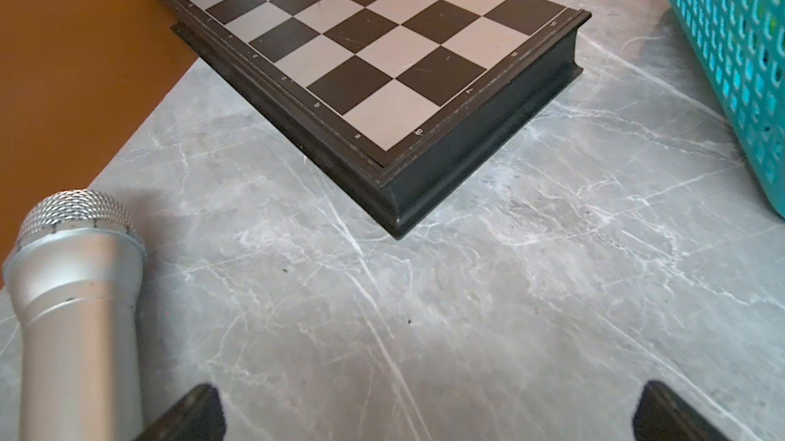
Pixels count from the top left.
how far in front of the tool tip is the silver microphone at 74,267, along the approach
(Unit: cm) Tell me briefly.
Still 6.9 centimetres.
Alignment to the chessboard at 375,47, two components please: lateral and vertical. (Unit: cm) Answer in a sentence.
The move is 3.3 centimetres to the left and 3.3 centimetres up.
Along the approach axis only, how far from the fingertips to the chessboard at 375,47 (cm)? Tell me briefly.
Approximately 18.8 centimetres.
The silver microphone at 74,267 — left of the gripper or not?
Yes.
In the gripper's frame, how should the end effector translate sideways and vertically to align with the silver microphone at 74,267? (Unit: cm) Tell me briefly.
It's 13.9 centimetres to the left and 2.0 centimetres down.
